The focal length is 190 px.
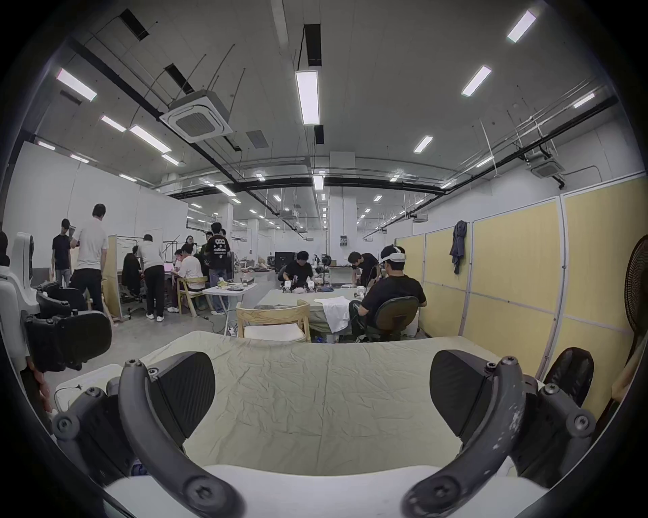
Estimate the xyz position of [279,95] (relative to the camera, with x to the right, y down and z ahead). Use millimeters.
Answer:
(-1145, -4227, 3639)

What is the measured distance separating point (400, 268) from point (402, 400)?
1.203 meters

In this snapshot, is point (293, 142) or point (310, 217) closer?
point (293, 142)

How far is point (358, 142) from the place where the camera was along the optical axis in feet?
19.847

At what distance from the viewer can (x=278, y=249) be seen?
7.717 m

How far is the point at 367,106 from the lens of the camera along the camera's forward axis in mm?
4115

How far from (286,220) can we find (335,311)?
6.133 metres

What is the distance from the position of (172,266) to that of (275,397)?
3.763 m

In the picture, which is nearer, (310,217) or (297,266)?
(297,266)

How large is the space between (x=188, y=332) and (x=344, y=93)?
6050mm

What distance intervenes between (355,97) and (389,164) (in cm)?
360.5

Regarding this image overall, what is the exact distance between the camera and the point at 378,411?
0.543m

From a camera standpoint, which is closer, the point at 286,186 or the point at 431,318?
the point at 431,318

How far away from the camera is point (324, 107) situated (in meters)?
4.313

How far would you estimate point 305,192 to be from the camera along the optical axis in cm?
737.1

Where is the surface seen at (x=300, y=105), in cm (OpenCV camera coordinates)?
(-37.5, -241.9, 235.2)

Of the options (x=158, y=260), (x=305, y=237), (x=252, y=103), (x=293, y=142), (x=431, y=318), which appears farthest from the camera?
(x=305, y=237)

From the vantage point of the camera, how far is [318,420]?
51.1 cm

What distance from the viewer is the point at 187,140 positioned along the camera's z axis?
8.483 feet

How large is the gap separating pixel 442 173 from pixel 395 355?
868.6cm

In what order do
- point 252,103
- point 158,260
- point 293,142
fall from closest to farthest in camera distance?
point 158,260 < point 252,103 < point 293,142

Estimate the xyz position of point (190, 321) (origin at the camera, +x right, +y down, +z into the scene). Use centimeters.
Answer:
(-218.4, 101.5, 254.2)

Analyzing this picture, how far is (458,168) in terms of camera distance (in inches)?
250.50
